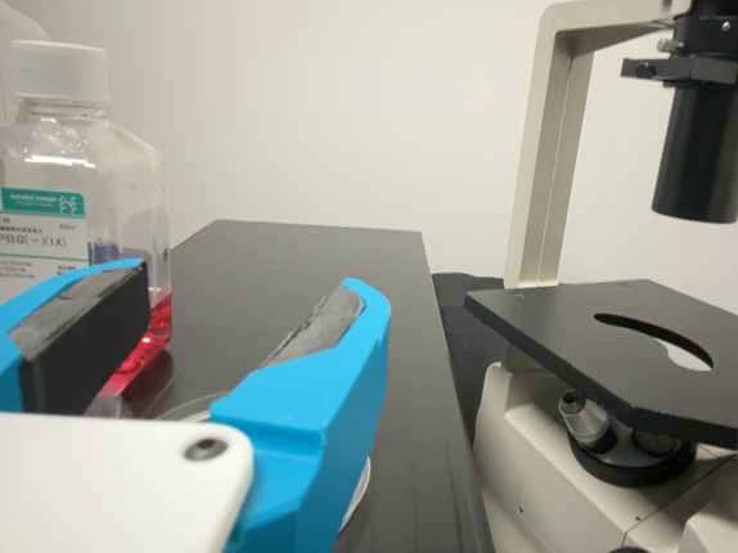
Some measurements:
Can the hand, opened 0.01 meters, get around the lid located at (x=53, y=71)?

No

